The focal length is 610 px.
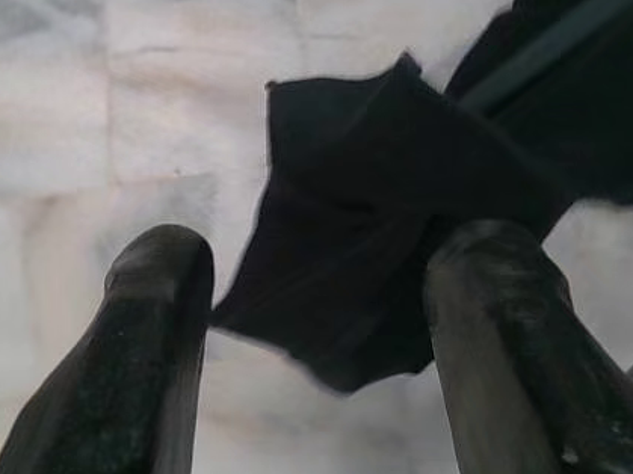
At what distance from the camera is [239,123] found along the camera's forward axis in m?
0.831

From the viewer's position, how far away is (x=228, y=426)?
2.294 ft

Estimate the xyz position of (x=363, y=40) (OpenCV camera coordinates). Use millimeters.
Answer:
(66, -284, 889)

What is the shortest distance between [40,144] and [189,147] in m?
0.204

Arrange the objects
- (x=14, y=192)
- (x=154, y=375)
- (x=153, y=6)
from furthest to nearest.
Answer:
1. (x=153, y=6)
2. (x=14, y=192)
3. (x=154, y=375)

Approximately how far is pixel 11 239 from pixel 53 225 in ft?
0.183

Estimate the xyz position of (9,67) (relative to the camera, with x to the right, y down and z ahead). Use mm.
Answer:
(-437, -242, 837)

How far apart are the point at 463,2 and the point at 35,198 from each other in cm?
67.1

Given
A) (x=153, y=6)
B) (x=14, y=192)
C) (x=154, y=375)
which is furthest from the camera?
(x=153, y=6)

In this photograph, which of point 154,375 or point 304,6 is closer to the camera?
point 154,375

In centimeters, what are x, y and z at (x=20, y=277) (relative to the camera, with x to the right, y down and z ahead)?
(-37.2, 5.0, 73.8)

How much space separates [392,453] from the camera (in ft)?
2.247

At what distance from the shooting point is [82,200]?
2.550 ft

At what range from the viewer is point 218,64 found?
860mm

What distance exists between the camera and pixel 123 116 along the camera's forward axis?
823 mm

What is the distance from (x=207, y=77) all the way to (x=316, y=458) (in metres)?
0.524

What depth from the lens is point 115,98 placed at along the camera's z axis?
2.726 ft

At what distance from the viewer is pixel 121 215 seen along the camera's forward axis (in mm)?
774

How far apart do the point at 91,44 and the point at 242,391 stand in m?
0.537

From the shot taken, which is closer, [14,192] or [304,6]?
[14,192]

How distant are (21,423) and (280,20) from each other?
0.878 metres

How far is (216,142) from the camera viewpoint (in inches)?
32.25
